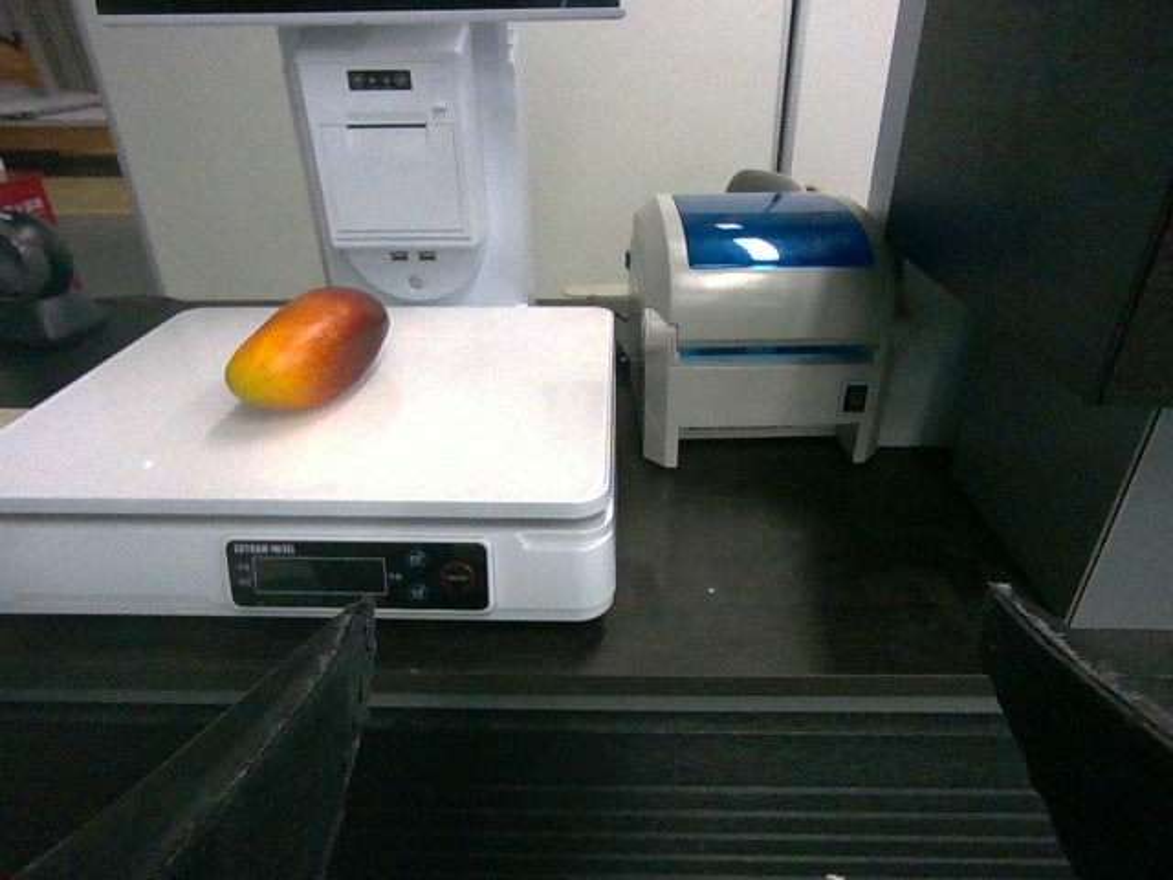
> Please work out how wide the mango is. Use centimetres.
5.9 centimetres.
